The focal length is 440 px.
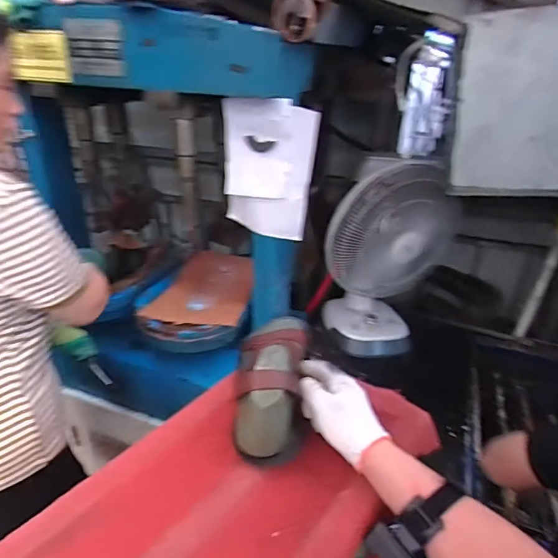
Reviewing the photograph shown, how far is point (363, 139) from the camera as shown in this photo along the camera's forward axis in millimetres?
1917

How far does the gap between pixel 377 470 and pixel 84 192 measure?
1145mm

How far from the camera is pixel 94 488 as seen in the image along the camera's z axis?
45.7 centimetres

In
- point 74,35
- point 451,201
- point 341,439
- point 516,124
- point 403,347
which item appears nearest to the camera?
point 341,439

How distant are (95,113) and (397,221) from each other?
924 millimetres

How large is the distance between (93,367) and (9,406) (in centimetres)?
48.3

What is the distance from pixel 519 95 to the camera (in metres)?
0.808

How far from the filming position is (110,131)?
1260 millimetres

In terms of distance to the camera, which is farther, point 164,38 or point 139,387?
point 139,387

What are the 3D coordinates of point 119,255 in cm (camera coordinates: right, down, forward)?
(-53.2, -7.8, 146.7)

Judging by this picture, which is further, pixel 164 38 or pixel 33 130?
pixel 33 130

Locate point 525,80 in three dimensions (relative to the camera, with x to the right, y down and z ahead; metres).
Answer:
(0.446, -0.360, 0.793)

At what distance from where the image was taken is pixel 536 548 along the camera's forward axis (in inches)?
15.66

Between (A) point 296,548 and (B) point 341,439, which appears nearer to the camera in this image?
(A) point 296,548

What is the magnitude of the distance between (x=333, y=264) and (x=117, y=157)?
0.711 metres

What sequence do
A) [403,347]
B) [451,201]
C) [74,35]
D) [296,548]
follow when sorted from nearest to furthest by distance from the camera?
[296,548]
[74,35]
[451,201]
[403,347]

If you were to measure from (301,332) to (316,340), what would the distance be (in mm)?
754

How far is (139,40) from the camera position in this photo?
862 mm

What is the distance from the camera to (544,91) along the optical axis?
76.3 centimetres

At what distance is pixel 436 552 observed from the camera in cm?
42.8

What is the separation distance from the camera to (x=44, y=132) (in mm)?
1201

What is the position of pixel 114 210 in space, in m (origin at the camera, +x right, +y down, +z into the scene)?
(-0.498, -0.207, 1.330)

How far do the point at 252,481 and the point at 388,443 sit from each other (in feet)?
0.516
